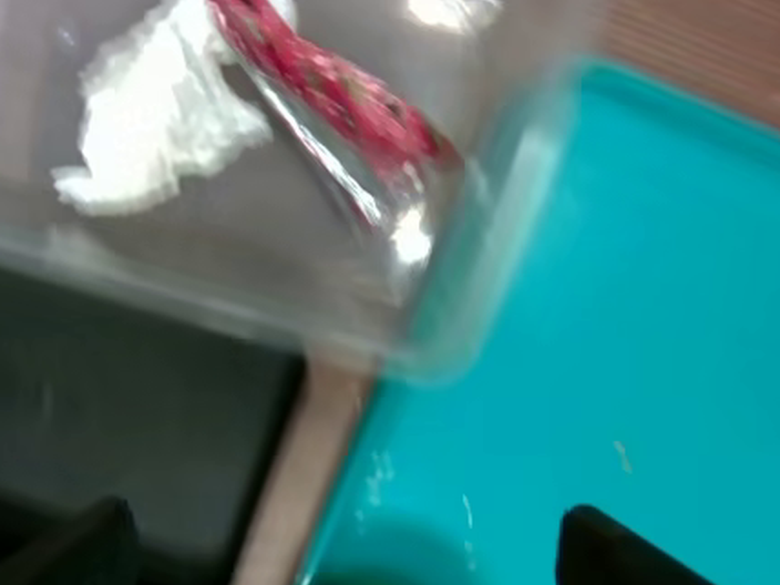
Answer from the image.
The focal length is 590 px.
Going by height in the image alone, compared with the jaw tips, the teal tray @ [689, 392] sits higher.
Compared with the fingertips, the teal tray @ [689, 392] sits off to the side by 191 millimeters to the right.
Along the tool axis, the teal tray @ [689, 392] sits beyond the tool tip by 208 millimeters.
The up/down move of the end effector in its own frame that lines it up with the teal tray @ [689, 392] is 110 millimeters down.
